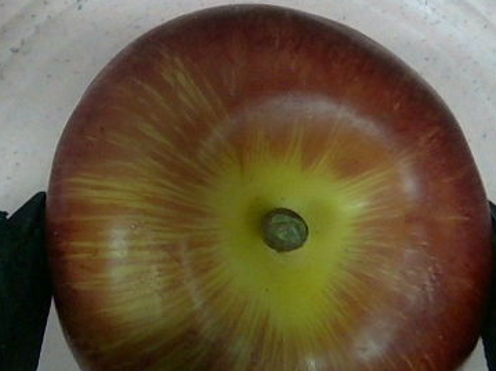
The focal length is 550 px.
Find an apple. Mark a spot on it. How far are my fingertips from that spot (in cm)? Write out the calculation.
Where the fingertips would meet: at (261, 215), depth ≈ 10.2 cm
Apple: at (268, 221), depth ≈ 7.8 cm
Ahead = object depth − fingertip depth = 7.8 − 10.2 = -2.4 cm
Right of the fingertips ≈ -0.1 cm
Down from the fingertips ≈ -0.4 cm
Distance = √(ahead² + right² + down²) = √((-2.4)² + (-0.1)² + (-0.4)²) = 2.4 cm
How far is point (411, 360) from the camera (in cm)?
7.5
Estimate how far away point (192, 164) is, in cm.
7.8
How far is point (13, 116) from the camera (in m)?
0.145
